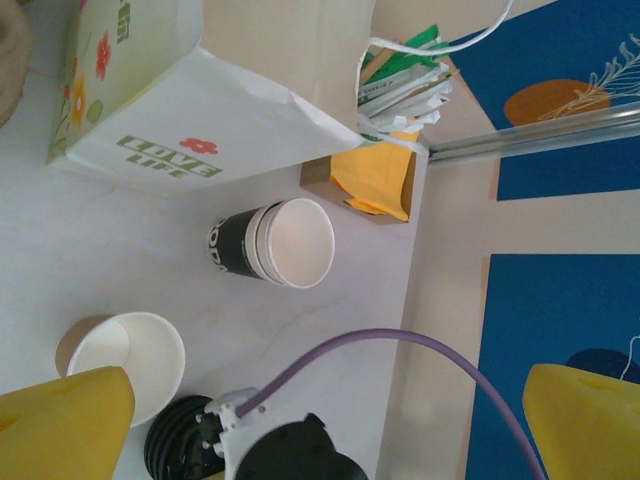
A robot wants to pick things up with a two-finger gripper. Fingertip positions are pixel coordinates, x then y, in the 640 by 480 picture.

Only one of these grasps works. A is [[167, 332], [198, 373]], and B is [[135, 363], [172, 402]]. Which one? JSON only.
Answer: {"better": "B", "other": "finger_hits_object"}

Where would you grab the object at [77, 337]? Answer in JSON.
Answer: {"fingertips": [[126, 343], [164, 296]]}

